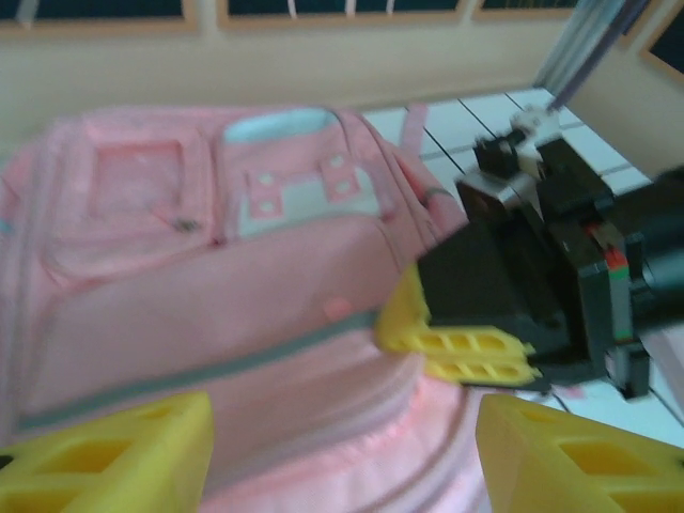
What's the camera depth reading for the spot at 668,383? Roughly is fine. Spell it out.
Forty centimetres.

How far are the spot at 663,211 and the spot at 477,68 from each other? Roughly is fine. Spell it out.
Fifty-nine centimetres.

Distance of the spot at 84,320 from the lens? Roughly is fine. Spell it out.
Twenty-five centimetres.

